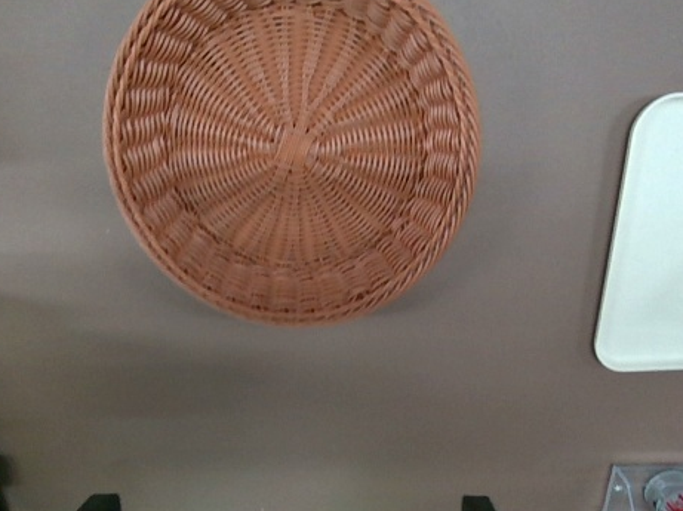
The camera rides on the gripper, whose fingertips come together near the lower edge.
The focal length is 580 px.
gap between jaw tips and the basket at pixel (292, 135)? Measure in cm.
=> 38 cm
